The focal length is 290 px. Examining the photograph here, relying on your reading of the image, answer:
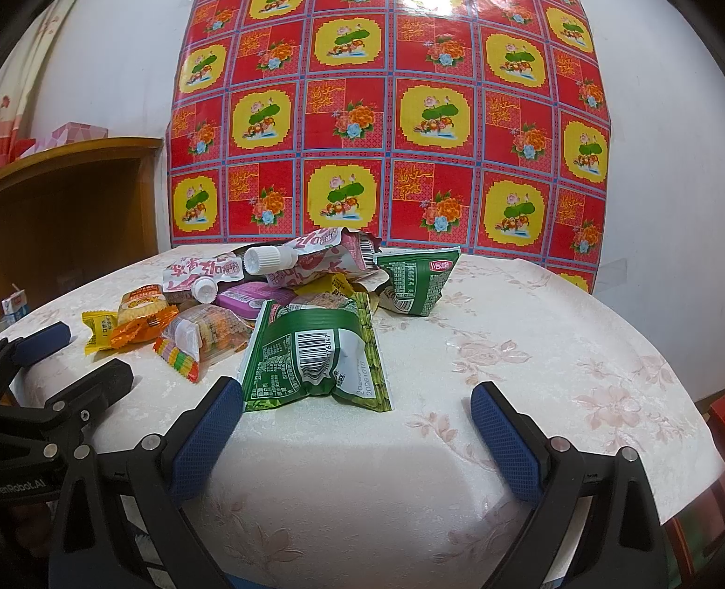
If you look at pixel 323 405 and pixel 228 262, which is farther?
pixel 228 262

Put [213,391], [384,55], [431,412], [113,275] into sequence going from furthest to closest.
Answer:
[384,55]
[113,275]
[431,412]
[213,391]

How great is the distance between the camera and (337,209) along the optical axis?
458 mm

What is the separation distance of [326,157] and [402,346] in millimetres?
376

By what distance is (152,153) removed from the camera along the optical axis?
0.424m

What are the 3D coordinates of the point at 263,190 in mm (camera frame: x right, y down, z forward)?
(-173, -183, 457)

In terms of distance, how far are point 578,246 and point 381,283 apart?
0.461 m

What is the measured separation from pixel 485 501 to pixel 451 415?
4.5 cm

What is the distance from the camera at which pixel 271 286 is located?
0.199 metres

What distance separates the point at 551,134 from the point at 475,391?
1.627 ft

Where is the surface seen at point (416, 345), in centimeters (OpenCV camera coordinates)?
(3.2, 3.0, 16.6)

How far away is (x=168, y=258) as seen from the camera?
14.65 inches

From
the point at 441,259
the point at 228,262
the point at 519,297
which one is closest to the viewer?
the point at 441,259

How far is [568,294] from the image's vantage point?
0.759 feet

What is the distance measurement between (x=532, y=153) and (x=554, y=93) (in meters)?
0.142

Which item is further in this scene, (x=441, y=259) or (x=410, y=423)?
(x=441, y=259)

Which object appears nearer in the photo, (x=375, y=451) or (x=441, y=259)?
(x=375, y=451)

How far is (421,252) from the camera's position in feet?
0.624

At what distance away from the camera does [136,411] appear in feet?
0.300

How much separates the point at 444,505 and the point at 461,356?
3.79 inches

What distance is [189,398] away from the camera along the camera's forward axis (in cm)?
10.7

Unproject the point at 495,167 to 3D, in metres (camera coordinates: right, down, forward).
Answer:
(0.219, -0.209, 0.402)

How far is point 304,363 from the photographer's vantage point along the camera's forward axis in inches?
4.09
